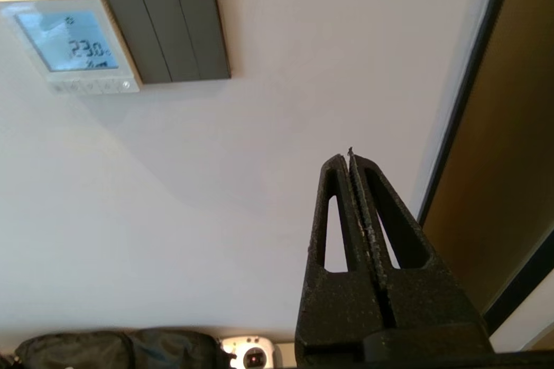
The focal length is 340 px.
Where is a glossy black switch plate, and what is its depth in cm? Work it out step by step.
Position in the image: (176, 33)
Edges: (123, 36), (221, 30)
Span in pixels = √((221 − 123)² + (36 − 30)²) = 98 px
True span ≈ 9.4 cm
Distance = focal length × true span / span in pixels = 340 × 9.4 / 98 = 32.6 cm
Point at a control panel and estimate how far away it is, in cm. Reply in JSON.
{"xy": [68, 41], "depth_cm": 32.2}
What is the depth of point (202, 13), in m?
0.319
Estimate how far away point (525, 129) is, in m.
0.456
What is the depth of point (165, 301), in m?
0.721
